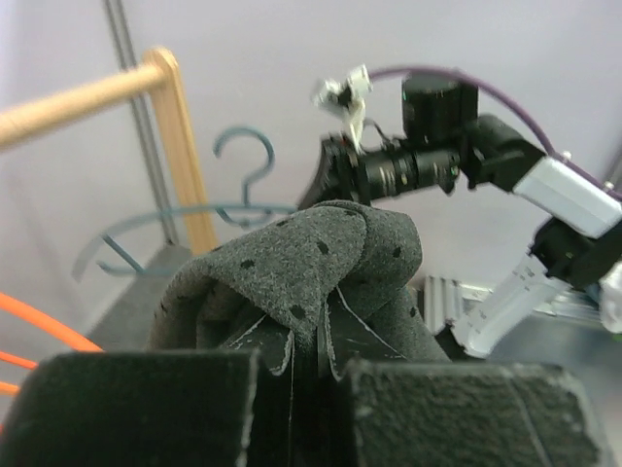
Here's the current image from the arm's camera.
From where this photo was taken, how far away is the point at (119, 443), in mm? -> 30 millimeters
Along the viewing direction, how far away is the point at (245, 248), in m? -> 0.108 meters
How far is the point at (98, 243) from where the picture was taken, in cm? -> 84.2 centimeters
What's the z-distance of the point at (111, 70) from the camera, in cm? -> 79.9 centimeters
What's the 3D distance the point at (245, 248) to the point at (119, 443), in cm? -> 7.9 centimeters
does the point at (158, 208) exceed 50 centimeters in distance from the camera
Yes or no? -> yes
